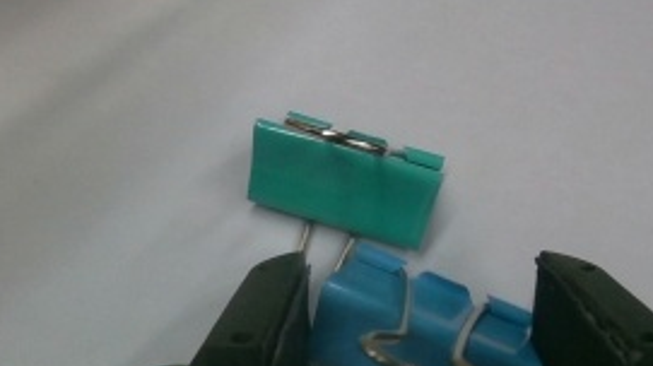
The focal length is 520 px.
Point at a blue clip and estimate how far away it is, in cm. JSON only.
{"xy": [372, 302], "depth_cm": 8.9}
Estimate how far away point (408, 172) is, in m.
0.111
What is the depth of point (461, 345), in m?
0.088
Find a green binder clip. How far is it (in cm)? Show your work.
Pixel: (331, 174)
Edge pixels: (254, 152), (432, 205)
Size in pixels = sqrt((432 - 254)^2 + (205 - 152)^2) = 186 px
Real size: about 4.1 cm
Distance from the camera = focal length * real size / size in pixels = 520 * 4.1 / 186 = 11.5 cm
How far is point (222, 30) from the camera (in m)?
0.155
